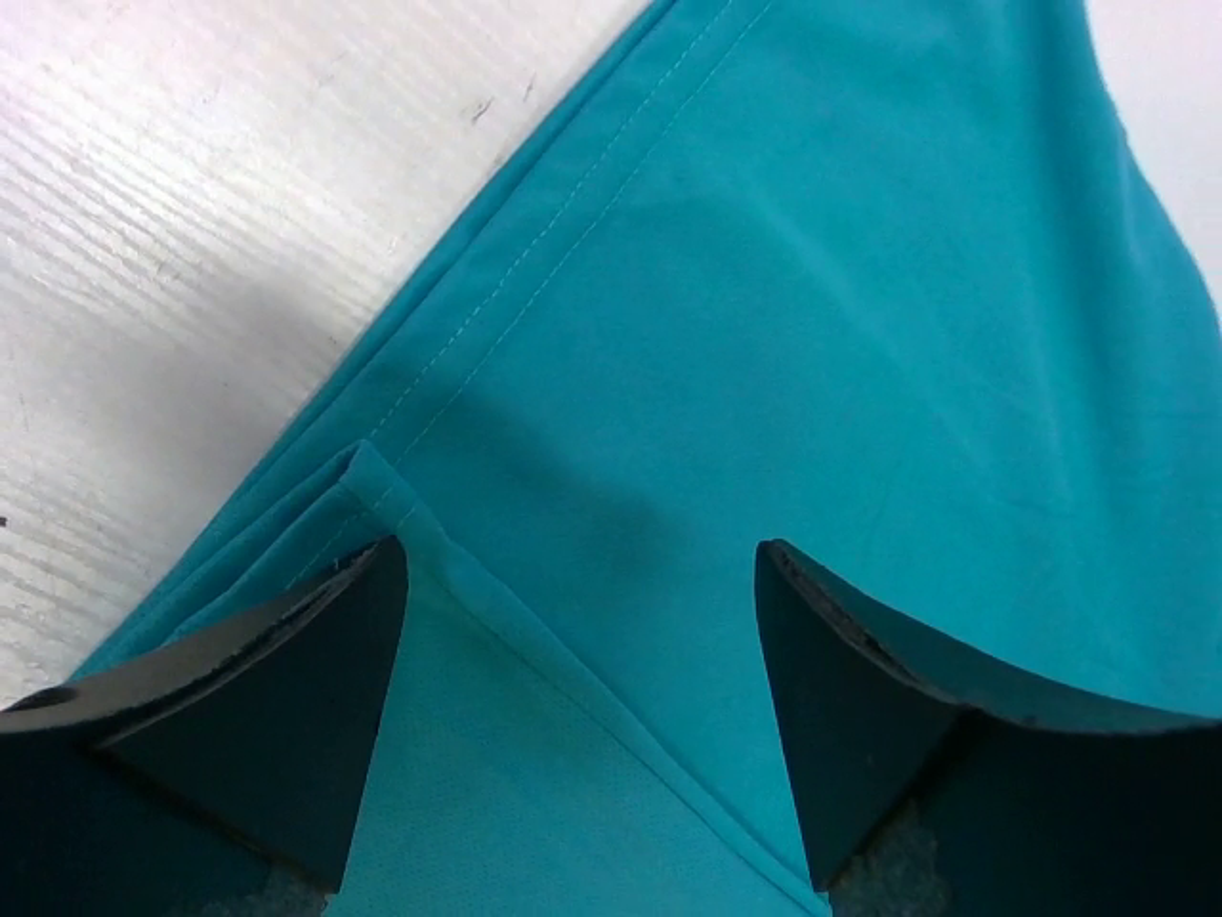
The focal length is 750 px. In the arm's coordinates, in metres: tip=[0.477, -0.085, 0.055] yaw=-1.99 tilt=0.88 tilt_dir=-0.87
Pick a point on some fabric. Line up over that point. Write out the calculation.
Fabric: at (833, 277)
Where the gripper would land: (531, 528)
Gap right in the image ≈ 0.086 m
Gap up in the image ≈ 0.062 m
Image right, in the arm's axes = (cos(yaw), sin(yaw)) = (cos(-1.99), sin(-1.99)) = (-0.407, -0.913)
Image up, in the arm's axes = (-sin(yaw), cos(yaw)) = (0.913, -0.407)
Move = gap right × image right + gap up × image up = 0.086 × (-0.407, -0.913) + 0.062 × (0.913, -0.407) = (0.022, -0.104) m
Target = tip + move = (0.477, -0.085) + (0.022, -0.104) = (0.499, -0.189) m
Distance to move = √(0.022² + (-0.104)²) = 0.106 m
Lined up before moving (within 0.02 m)? 0.106 ≥ 0.02, so no
